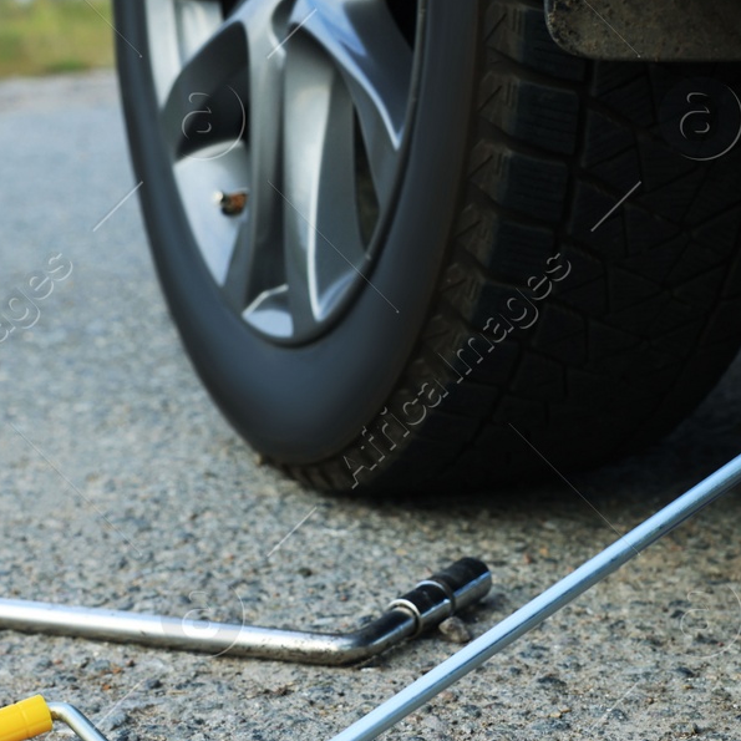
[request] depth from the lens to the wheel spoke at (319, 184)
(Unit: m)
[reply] approximately 1.244 meters
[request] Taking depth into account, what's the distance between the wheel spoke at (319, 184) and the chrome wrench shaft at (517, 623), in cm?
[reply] approximately 40.0 centimeters
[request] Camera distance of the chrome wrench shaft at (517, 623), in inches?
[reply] approximately 35.8 inches
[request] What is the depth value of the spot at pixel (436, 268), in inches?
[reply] approximately 44.3 inches
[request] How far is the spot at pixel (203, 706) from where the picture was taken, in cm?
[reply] approximately 104.5 centimeters
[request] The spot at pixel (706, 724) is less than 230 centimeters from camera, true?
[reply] yes
